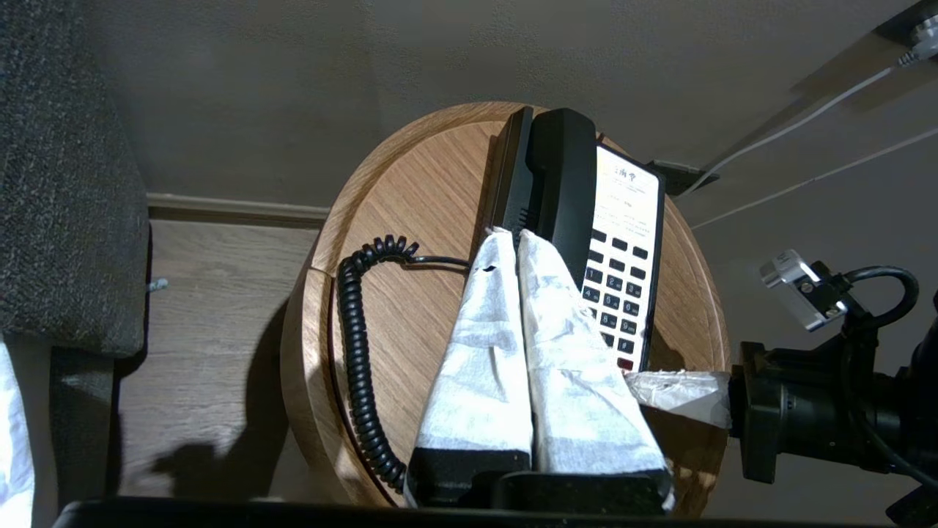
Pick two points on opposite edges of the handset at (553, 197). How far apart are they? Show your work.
Physical span ≈ 4.7 cm
Opposite edges: (531, 197), (595, 199)
Span in pixels = √((595 - 531)² + (199 - 197)²) = 64 px
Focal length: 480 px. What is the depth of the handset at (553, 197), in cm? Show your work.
Distance = focal length · physical span / span in pixels = 480 · 4.7 / 64 = 35.2 cm
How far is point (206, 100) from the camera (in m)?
0.505
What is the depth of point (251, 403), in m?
0.810
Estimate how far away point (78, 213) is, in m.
0.367
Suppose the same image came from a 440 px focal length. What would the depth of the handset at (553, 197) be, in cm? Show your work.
Distance = focal length · physical span / span in pixels = 440 · 4.7 / 64 = 32.3 cm
